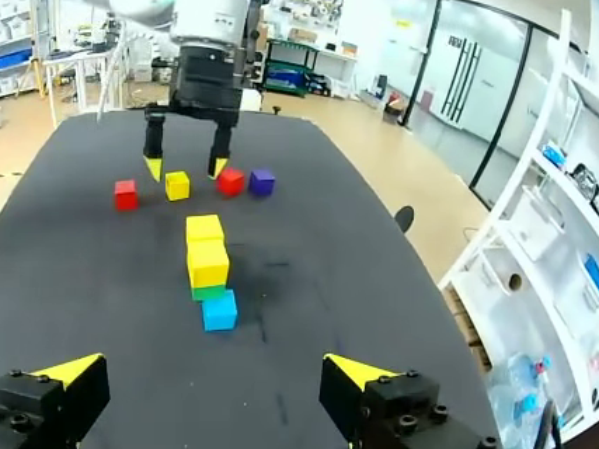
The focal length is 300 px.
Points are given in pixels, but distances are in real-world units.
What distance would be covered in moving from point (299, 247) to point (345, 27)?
457.9 centimetres

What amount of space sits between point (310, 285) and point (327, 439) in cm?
18.6

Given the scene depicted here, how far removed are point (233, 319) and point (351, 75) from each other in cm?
484.7

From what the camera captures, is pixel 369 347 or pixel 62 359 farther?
pixel 369 347

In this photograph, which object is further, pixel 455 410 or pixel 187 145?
pixel 187 145

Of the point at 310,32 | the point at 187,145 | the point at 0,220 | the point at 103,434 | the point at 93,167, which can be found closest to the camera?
the point at 103,434

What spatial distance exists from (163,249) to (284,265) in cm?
15.3

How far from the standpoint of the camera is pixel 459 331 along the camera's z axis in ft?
1.251

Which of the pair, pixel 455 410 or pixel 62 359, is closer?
pixel 62 359

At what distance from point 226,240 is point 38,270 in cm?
24.8

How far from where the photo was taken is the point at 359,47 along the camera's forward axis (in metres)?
4.019

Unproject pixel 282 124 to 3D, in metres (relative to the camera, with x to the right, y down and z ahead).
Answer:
(-0.035, -0.263, 0.751)

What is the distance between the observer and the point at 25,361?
0.169 m

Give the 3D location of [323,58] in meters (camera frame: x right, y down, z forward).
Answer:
(0.497, -2.489, 3.983)

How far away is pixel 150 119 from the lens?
0.330 m

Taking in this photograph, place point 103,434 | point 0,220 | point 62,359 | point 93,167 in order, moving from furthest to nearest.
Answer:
point 93,167, point 0,220, point 62,359, point 103,434

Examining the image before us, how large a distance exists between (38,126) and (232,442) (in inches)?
122.48

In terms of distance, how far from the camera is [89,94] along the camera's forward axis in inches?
92.02

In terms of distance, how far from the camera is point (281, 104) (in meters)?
3.375

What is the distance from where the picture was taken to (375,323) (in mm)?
347

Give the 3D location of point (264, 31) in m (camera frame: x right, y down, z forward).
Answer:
(-0.253, -2.245, 2.912)

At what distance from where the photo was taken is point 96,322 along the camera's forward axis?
0.234m

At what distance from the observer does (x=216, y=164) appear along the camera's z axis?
1.394ft
